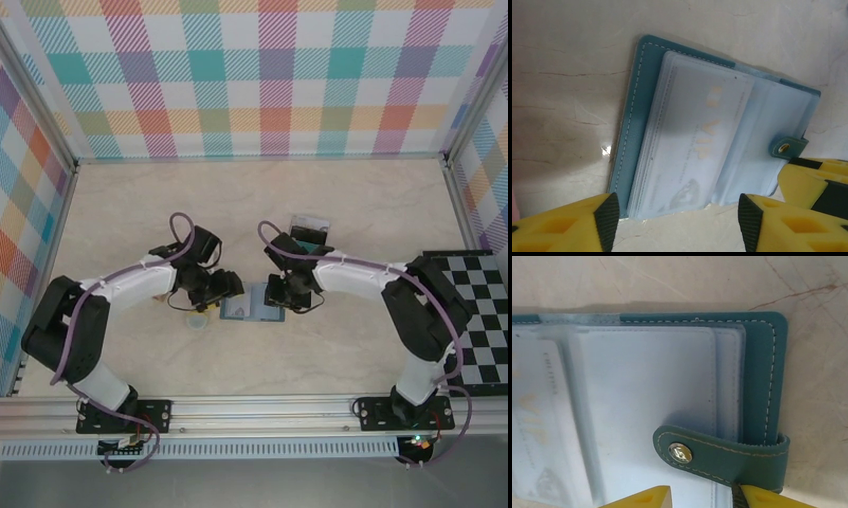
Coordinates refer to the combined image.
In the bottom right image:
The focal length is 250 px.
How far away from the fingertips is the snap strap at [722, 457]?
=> about 0.7 in
